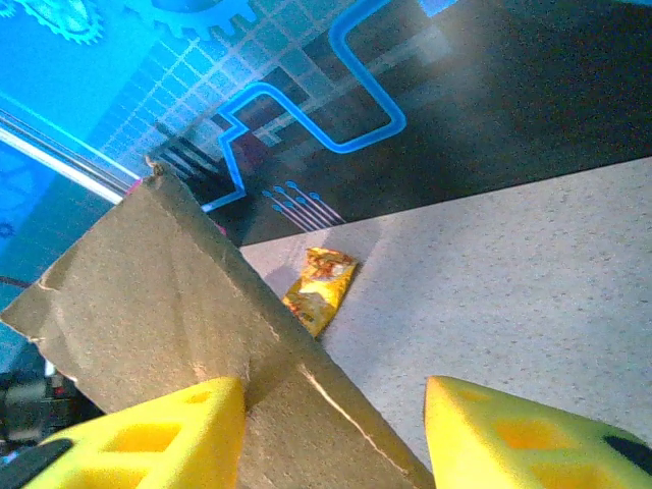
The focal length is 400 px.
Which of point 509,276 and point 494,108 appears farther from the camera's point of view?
point 509,276

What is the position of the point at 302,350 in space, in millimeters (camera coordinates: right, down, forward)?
(-6, 23, 90)

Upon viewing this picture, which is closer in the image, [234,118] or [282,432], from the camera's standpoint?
[282,432]

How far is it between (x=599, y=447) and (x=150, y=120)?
0.700 meters

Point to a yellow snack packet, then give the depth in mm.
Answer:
(321,286), 645 mm

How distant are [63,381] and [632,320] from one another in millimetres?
476

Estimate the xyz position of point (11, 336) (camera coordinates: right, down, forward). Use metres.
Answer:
(-0.592, 0.165, 0.739)

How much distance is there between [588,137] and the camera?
0.408 metres

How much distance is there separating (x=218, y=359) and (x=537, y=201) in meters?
0.473

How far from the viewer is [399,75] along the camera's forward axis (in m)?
0.418

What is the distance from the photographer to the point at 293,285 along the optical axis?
70.8 centimetres

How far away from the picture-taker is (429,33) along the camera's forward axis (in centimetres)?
36.7

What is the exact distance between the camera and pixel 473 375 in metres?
0.422

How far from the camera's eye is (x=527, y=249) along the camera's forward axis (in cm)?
45.0

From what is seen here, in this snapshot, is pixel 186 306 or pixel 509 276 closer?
pixel 186 306

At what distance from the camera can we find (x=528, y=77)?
37.4cm

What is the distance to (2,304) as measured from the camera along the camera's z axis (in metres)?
0.737

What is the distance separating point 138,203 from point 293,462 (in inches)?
2.83
